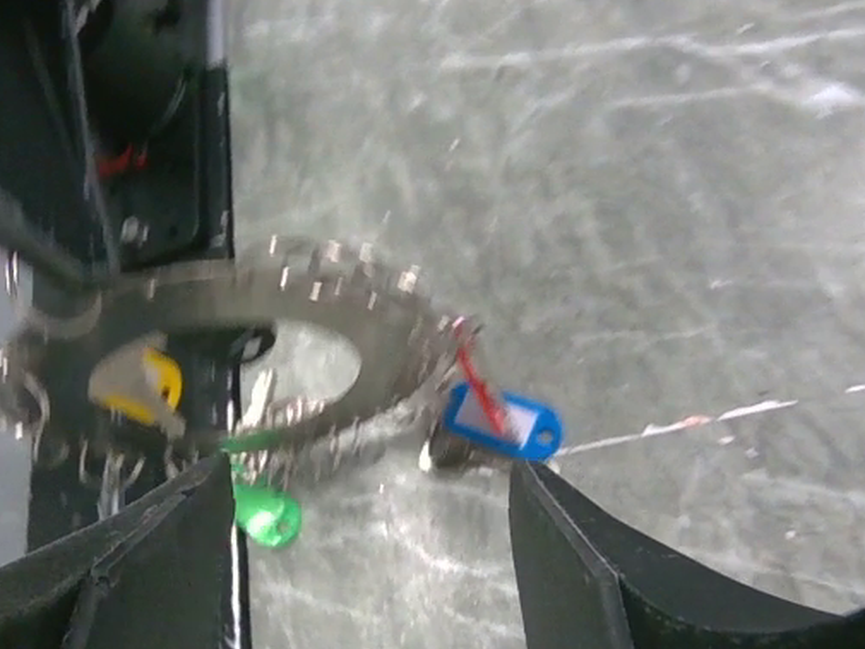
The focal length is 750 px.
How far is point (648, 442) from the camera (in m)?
0.265
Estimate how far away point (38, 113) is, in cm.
16.9
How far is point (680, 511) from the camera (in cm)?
25.4
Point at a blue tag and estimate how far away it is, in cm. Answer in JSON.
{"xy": [535, 439], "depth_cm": 27.4}
